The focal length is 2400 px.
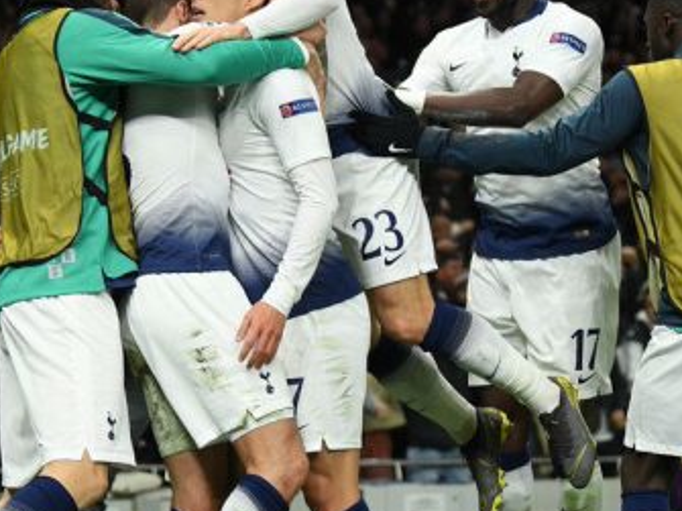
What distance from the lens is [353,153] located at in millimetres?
8384

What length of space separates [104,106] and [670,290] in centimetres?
191

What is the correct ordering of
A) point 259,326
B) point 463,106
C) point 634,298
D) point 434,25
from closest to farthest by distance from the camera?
point 259,326
point 463,106
point 634,298
point 434,25

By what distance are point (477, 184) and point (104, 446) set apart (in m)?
2.62

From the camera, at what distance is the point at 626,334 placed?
17268mm

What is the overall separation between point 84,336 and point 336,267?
98 centimetres

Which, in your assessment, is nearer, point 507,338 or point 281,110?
point 281,110

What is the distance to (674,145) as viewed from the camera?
773cm

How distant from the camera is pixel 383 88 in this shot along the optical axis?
8.44 meters

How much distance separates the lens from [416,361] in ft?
28.1

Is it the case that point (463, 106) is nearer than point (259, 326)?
No

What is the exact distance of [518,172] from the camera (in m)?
8.01

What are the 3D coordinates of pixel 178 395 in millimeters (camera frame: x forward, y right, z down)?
(7357, -499, 430)

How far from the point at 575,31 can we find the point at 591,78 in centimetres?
29

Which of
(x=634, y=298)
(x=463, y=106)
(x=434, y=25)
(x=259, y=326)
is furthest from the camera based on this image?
(x=434, y=25)

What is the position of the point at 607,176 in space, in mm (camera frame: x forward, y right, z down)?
(23045, 2546, -759)

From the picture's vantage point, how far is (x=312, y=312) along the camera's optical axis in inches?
304

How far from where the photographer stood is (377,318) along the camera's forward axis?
8485mm

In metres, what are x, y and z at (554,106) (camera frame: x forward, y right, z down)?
(9.16, 0.81, -0.57)

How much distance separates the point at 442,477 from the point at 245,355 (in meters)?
10.4

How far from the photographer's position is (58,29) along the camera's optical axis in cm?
739

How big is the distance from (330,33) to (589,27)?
1226 mm

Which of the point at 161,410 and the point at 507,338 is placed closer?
the point at 161,410
